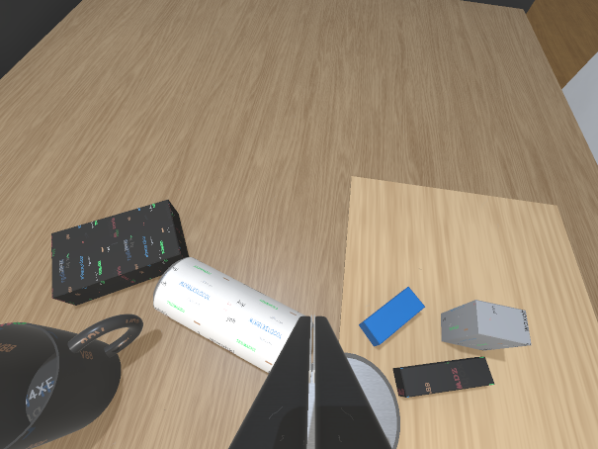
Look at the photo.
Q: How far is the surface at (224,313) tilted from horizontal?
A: approx. 9 deg
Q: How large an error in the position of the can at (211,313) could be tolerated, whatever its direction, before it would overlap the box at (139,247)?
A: approx. 0.3 inches
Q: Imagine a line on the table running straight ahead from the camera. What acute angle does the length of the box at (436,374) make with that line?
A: approx. 83 deg
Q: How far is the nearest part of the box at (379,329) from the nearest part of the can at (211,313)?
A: approx. 1.8 inches
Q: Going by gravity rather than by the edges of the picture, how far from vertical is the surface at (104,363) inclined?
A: approx. 3 deg
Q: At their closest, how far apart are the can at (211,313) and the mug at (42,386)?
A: approx. 0.5 inches
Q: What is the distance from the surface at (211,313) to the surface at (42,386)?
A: approx. 6.1 inches
